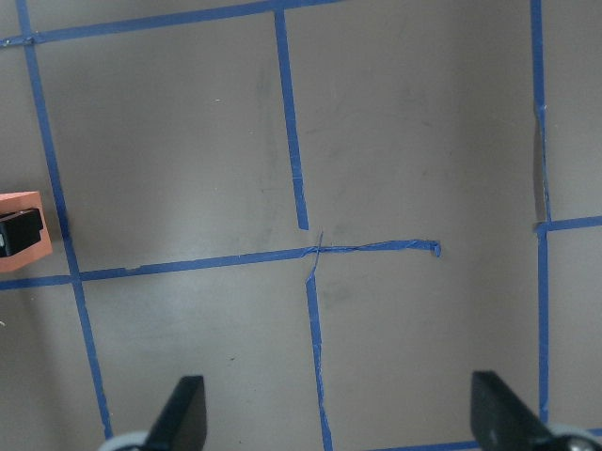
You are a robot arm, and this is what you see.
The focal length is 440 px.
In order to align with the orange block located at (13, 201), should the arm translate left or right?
left

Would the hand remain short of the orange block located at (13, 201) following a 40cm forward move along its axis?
no

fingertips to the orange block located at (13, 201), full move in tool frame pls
left: 27.8cm, up: 5.6cm and forward: 24.1cm

